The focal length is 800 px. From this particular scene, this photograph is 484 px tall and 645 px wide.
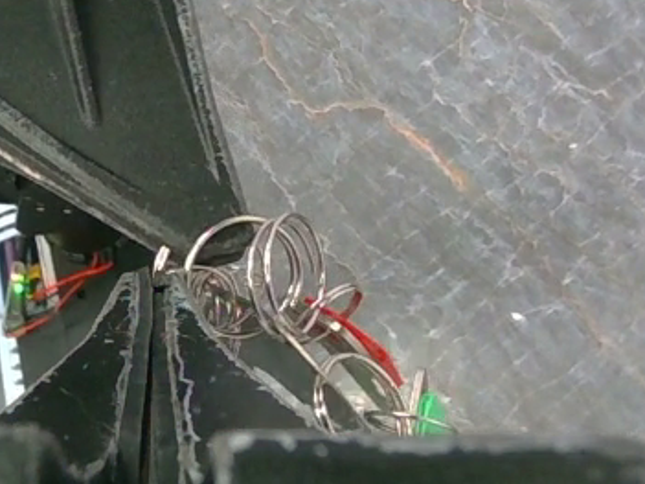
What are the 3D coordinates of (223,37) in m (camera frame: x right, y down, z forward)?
(-0.070, -0.142, 0.544)

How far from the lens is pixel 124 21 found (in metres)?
0.15

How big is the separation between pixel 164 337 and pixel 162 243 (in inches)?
1.73

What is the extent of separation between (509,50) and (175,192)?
0.41 meters

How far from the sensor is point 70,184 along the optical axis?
0.15m

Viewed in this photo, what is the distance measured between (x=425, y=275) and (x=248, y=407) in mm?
383

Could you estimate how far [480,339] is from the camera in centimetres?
44.6

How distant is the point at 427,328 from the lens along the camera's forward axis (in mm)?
452

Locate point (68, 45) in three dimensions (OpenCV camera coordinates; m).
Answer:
(-0.049, -0.038, 0.146)

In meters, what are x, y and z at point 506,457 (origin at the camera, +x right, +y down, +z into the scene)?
(0.007, 0.009, 0.035)

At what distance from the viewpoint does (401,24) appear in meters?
0.53

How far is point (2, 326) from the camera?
46.5 cm

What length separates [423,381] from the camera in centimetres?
42.3

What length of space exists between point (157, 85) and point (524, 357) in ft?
1.08

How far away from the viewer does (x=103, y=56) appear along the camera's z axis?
150 millimetres

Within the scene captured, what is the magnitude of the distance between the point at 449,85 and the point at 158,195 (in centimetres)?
38.6

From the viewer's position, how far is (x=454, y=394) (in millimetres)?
437
